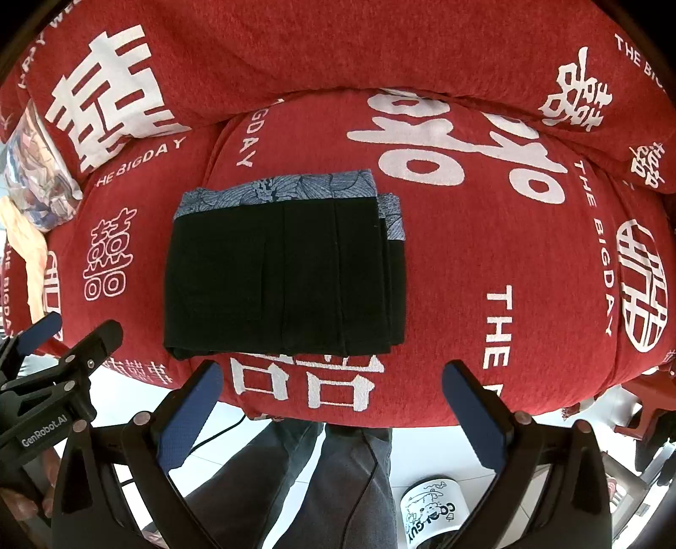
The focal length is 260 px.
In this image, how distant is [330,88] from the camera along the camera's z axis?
1.155 feet

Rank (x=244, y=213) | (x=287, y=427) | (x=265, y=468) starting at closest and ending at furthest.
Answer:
(x=244, y=213), (x=265, y=468), (x=287, y=427)

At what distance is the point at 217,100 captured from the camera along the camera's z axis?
32.8cm

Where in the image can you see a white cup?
(435, 510)

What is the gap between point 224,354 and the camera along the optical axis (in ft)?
1.099

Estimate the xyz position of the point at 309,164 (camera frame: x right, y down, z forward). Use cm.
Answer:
(-3.1, -17.4, 34.0)

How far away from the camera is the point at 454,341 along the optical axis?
28.7 cm

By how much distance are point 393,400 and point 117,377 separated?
4.354 ft

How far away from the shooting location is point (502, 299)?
279 mm

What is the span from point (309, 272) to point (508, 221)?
0.274 meters

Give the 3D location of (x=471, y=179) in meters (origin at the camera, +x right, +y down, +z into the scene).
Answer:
(0.195, -0.150, 0.301)

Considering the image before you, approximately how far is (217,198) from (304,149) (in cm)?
15.7

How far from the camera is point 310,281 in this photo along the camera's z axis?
0.815ft

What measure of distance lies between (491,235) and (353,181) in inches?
7.59

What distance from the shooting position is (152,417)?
6.4cm

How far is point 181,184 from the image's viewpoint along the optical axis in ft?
1.267

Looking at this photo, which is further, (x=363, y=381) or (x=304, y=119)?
(x=304, y=119)

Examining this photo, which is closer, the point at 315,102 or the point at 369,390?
the point at 369,390
